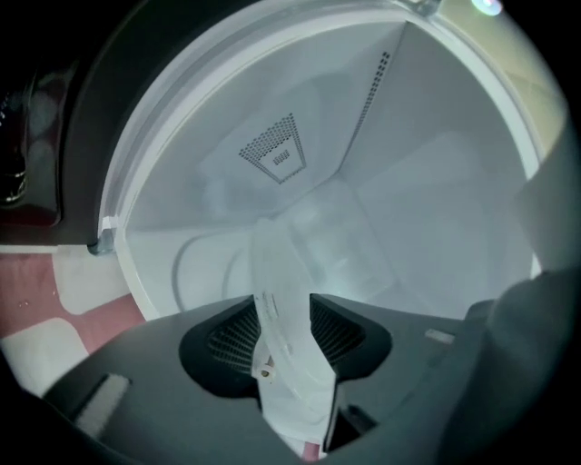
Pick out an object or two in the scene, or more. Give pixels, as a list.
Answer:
- clear glass turntable plate (291, 272)

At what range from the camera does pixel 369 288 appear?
25.1cm

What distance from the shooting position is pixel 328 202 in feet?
0.84

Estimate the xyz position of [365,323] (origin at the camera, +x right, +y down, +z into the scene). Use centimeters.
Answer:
(3.6, 4.4, 5.2)

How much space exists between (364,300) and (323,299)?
0.24 metres

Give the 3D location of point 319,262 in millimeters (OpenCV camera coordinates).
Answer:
(64, 67, 280)

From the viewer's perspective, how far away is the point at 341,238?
263mm

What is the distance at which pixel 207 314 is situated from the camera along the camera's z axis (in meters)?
0.06

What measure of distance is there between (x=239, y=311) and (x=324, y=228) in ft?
0.75

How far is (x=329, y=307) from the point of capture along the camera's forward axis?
2.85 inches

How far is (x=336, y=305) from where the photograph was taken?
73 mm

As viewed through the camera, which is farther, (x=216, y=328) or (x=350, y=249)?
(x=350, y=249)

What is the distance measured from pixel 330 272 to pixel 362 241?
0.306 ft

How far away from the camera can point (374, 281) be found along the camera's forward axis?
0.25 meters

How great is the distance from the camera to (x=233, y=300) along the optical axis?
0.275ft

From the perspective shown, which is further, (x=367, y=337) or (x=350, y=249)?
(x=350, y=249)

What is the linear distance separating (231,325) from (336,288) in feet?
0.87
